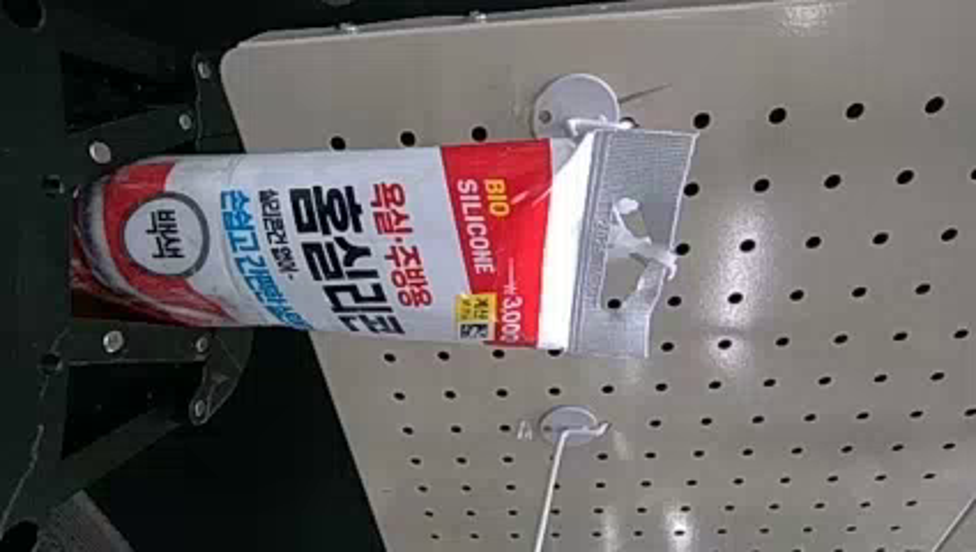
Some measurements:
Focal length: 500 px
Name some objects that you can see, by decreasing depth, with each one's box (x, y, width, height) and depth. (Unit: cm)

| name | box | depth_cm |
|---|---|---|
| white pegboard hook | [534, 407, 76, 145] | 28.6 |
| white perforated pegboard | [223, 0, 753, 552] | 26.7 |
| white pegboard hook | [532, 74, 101, 64] | 19.0 |

